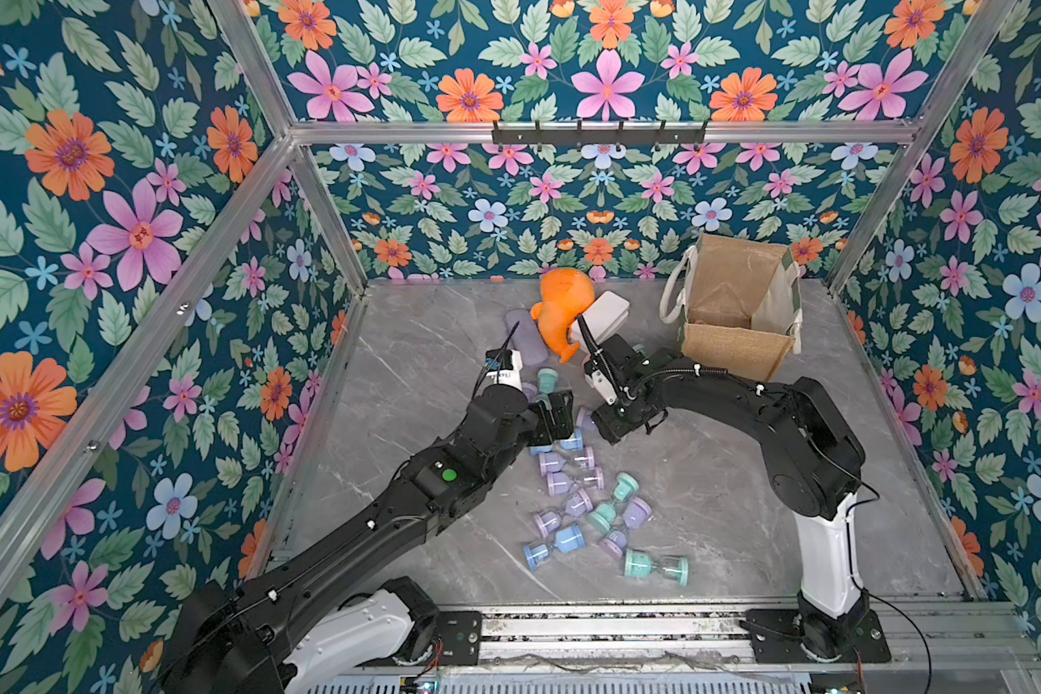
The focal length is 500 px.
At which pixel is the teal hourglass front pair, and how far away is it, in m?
(636, 563), 0.789 m
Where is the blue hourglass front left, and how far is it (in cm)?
(533, 553), 80.0 cm
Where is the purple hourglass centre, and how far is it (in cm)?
(547, 521), 83.4 cm
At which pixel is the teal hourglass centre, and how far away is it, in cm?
(626, 485), 88.3 cm
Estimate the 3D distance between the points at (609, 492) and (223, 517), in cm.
63.6
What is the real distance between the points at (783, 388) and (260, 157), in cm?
93.7
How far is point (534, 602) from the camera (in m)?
0.80
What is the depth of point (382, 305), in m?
1.20
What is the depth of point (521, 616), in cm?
78.3
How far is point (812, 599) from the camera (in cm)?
65.2
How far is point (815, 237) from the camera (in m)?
1.17
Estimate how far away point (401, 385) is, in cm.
104.9
